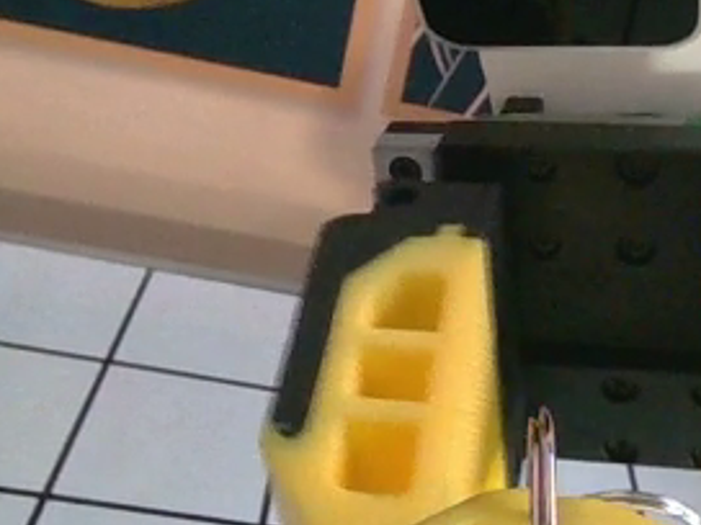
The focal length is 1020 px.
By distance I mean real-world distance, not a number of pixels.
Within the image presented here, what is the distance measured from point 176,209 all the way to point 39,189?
0.092 m

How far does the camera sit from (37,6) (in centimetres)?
67.9

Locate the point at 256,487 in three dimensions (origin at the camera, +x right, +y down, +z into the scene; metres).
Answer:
(-0.045, 0.112, 0.533)

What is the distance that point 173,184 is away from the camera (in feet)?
2.417

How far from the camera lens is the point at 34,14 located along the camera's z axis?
0.682 meters

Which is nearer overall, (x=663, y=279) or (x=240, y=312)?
(x=663, y=279)

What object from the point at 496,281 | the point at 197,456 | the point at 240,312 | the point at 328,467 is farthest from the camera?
the point at 240,312

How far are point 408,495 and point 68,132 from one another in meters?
0.635

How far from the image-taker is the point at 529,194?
0.167m

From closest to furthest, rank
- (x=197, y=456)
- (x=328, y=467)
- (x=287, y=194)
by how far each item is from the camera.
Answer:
(x=328, y=467)
(x=197, y=456)
(x=287, y=194)

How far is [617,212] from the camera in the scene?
0.539ft

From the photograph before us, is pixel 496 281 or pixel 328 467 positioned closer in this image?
pixel 328 467

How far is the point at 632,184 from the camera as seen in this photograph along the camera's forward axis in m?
0.161

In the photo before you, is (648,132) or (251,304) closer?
(648,132)

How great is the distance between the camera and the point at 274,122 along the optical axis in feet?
2.320

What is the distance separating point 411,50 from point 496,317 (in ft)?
1.769

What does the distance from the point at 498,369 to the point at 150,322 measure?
1.614 ft

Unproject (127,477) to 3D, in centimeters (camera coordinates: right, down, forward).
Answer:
(-10.6, 10.3, 52.8)

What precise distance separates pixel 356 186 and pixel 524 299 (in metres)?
0.552

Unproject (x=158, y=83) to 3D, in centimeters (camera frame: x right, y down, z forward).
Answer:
(-12.5, -12.0, 69.9)

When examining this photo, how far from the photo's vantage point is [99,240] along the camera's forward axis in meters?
0.763

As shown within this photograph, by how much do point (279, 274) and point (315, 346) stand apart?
2.047ft

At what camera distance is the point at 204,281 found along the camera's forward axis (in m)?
0.674
